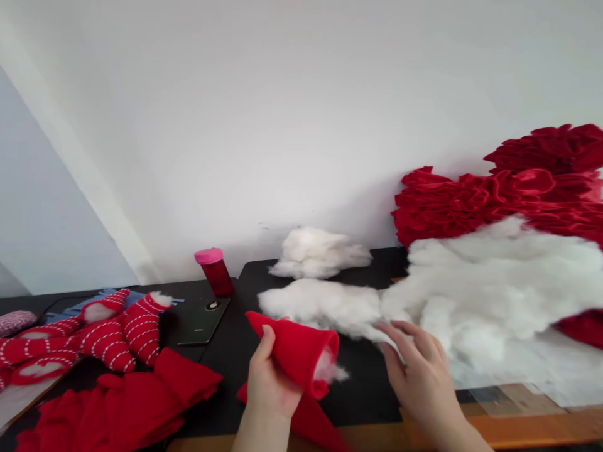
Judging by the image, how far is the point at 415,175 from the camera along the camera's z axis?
65.3cm

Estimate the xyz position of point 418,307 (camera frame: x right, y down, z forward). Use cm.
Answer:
(22.5, 21.1, 39.6)

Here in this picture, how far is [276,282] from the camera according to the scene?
2.123 ft

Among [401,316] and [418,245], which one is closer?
[401,316]

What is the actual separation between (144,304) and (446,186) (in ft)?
2.812

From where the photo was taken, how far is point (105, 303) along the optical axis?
491 millimetres

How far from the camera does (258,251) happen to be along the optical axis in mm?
795

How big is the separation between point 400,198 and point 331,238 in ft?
1.031

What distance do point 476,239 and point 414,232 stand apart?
21.8 centimetres

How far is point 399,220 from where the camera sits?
2.190ft

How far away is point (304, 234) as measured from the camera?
580 millimetres

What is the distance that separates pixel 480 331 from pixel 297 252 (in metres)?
0.418

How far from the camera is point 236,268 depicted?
31.16 inches

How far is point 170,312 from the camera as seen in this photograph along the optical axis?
1.784 feet

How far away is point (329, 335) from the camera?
25.3 centimetres

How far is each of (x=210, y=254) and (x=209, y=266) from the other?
5.8 cm

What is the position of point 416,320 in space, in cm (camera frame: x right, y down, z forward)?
(21.4, 23.6, 38.4)

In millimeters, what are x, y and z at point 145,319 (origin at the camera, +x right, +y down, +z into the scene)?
(-361, 287, 432)

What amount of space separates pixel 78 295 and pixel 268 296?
0.719 m
